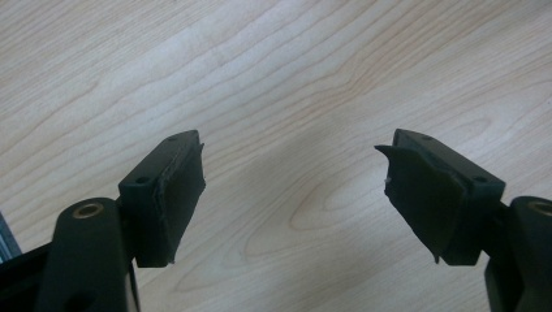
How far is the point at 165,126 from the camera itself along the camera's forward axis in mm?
165

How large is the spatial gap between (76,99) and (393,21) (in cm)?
19.2

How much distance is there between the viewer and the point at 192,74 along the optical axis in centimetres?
16.5

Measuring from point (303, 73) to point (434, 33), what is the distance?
77 mm

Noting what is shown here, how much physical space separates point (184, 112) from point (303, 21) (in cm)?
8.7

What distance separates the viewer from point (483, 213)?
0.238 feet

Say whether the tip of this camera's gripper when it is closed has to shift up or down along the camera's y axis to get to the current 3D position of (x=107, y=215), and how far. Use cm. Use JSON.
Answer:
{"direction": "down", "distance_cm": 1.9}

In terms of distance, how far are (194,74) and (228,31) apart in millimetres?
32

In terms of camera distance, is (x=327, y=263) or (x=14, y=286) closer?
(x=14, y=286)

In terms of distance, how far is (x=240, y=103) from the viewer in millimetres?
163

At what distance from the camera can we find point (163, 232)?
77mm

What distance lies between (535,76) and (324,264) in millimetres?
157

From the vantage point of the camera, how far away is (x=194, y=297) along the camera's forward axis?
161 mm

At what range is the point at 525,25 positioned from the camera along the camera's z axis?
6.17 inches

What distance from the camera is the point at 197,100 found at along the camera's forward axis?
164mm

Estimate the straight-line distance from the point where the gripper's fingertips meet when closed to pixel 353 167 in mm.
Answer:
65

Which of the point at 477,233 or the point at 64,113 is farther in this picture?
the point at 64,113

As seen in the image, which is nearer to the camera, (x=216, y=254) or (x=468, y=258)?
(x=468, y=258)

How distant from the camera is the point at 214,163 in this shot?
0.163 meters

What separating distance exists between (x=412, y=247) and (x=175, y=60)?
17.3 cm

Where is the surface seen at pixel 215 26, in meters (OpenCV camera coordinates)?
(-0.036, -0.076, 0.165)

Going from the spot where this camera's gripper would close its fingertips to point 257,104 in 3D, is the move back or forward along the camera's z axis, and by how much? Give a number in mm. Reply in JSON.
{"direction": "forward", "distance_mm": 55}

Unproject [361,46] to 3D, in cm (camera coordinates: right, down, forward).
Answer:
(4.8, -6.3, 16.1)

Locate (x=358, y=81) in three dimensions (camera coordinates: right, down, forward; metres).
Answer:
(0.047, -0.043, 0.160)

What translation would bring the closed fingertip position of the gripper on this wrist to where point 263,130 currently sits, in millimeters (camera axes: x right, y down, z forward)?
(-12, -10, 54)
